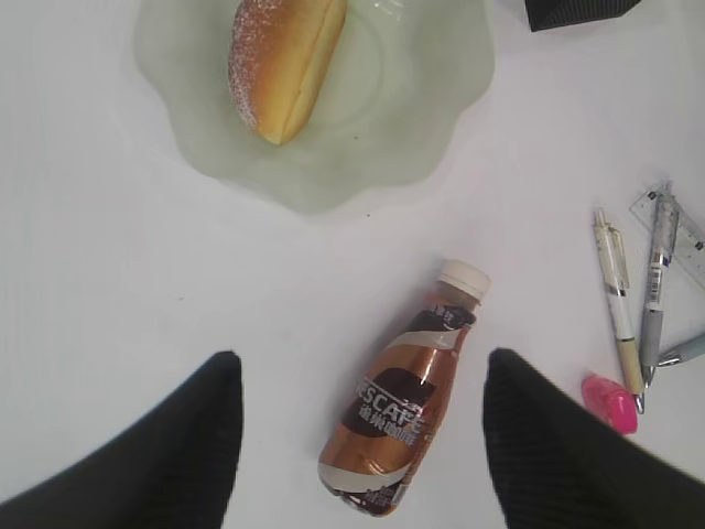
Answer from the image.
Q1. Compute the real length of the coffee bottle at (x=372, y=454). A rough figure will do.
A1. 16 cm.

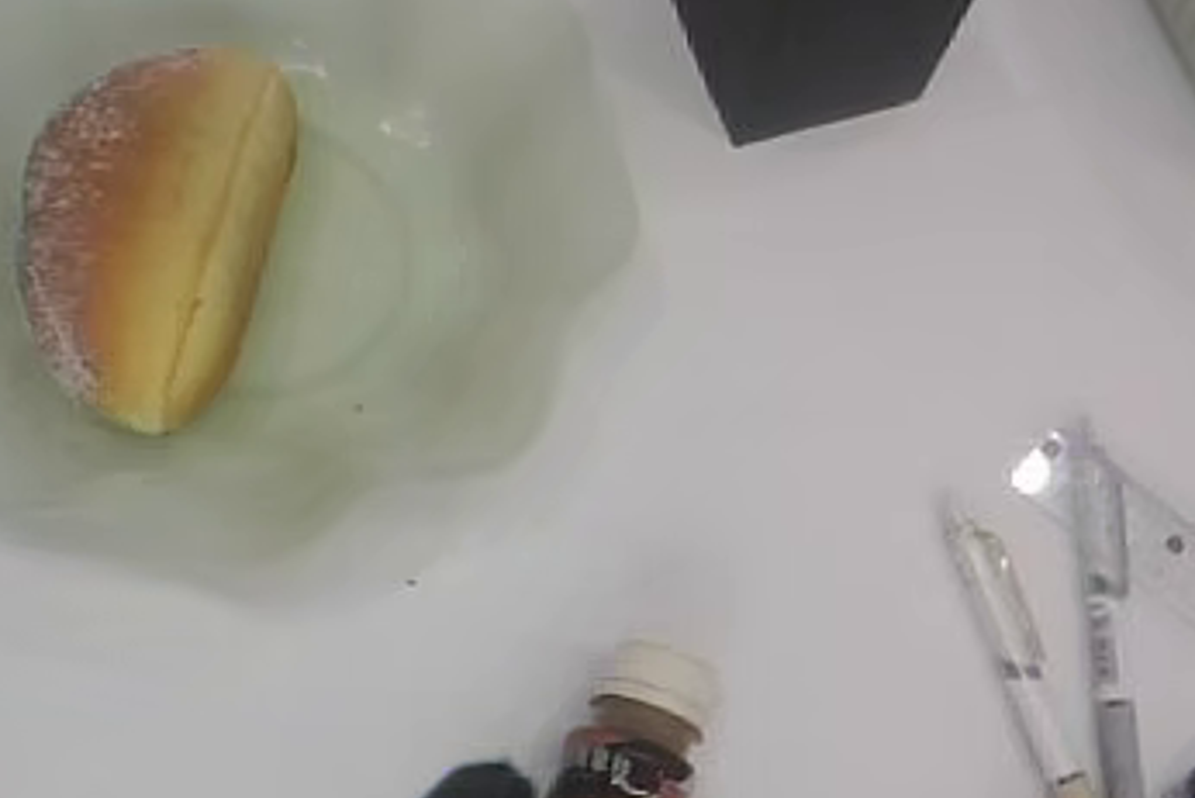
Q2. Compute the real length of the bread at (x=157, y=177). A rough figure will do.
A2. 10 cm.

